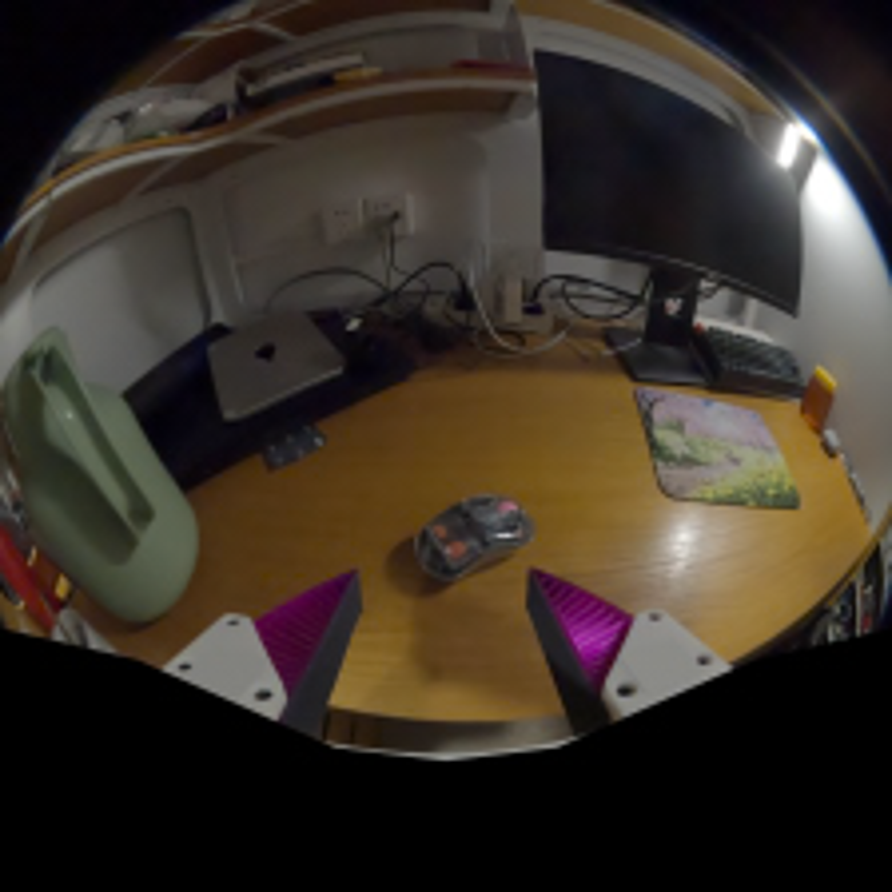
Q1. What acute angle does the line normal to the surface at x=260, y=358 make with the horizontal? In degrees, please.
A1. ~82°

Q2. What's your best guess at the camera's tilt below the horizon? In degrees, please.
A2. ~42°

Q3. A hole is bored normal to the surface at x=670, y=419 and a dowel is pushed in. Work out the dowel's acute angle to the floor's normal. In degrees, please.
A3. ~1°

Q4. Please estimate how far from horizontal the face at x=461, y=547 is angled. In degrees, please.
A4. ~14°

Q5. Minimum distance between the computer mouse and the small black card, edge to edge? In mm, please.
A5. ~182 millimetres

